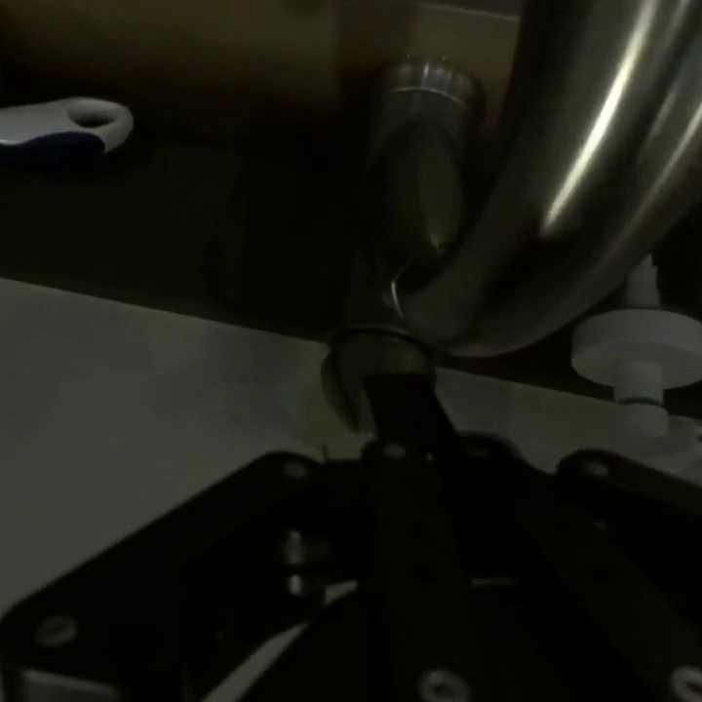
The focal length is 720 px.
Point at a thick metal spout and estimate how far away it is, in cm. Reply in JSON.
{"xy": [648, 76], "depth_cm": 11.7}
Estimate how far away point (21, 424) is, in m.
0.413
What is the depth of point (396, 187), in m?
0.300
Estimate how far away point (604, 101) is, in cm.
12.1
